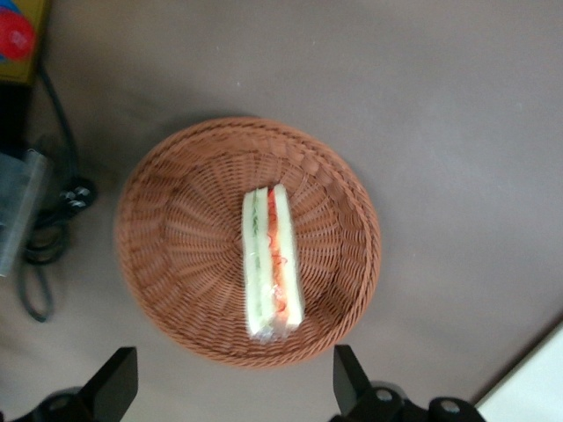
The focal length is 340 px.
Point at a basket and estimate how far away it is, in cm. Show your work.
Position in the image: (142, 229)
Edges: (117, 242), (380, 242)
Apparent span = 380 - 117 = 263 px
Physical span ≈ 28.5 cm
Depth = focal length * physical span / apparent span = 340 * 28.5 / 263 = 36.8 cm
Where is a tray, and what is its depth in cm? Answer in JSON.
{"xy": [538, 387], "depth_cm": 42.8}
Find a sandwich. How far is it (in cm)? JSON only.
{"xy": [273, 264], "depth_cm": 30.9}
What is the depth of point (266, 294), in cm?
29.9
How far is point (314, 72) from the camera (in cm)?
35.7
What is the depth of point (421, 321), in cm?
42.1
